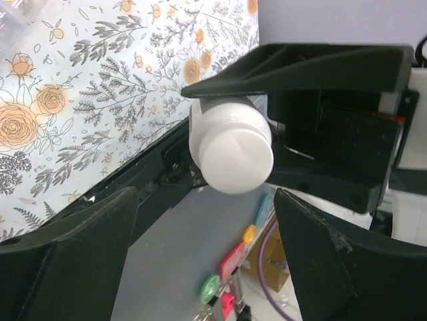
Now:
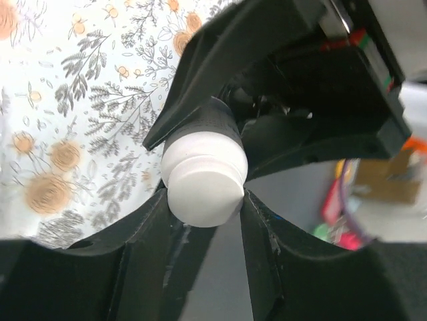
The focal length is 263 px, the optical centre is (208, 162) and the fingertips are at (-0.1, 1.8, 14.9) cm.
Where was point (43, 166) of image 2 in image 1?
[25, 97]
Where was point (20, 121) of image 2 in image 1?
[31, 45]
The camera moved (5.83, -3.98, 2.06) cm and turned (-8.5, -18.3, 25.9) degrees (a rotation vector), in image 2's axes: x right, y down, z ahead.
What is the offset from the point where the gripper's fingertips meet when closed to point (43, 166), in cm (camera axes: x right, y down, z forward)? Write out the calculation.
Match in image 1: (25, 97)
Lens distortion: small
Corrected for the turn = (25, 97) rotated by (8.5, 18.3, -25.9) degrees = (109, 128)
Parallax in x = 109 - 43 = 66 px
Pixels from centre = 109 - 208 = -99 px
Depth = (focal length * move right - pixels from centre * move ahead) / parallax = (263 * 5.83 - (-99) * 2.06) / 66 = (1533.29 - (-203.94)) / 66 = 1737.23 / 66 = 26.3 cm
Right of the camera ≈ -16.7 cm
Down from the camera ≈ 0.4 cm
From the fingertips = (right, down, depth) - fingertips = (-16.7, 0.4, 26.3) - (-0.1, 1.8, 14.9) = (-16.6, -1.4, 11.4) cm
If I closed now, would that point be between the fingertips? no
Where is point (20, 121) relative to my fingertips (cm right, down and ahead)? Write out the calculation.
Match in image 1: (31, 45)
Lens distortion: small
Corrected for the turn = (31, 45) rotated by (8.5, 18.3, -25.9) degrees = (91, 84)
Parallax in x = 91 - 20 = 71 px
Pixels from centre = 91 - 208 = -117 px
Depth = (focal length * move right - pixels from centre * move ahead) / parallax = (263 * 5.83 - (-117) * 2.06) / 71 = (1533.29 - (-241.02)) / 71 = 1774.31 / 71 = 25.0 cm
Right of the camera ≈ -18.2 cm
Down from the camera ≈ -4.0 cm
From the fingertips = (right, down, depth) - fingertips = (-18.2, -4.0, 25.0) - (-0.1, 1.8, 14.9) = (-18.1, -5.8, 10.1) cm
If I closed now, would that point be between the fingertips? no
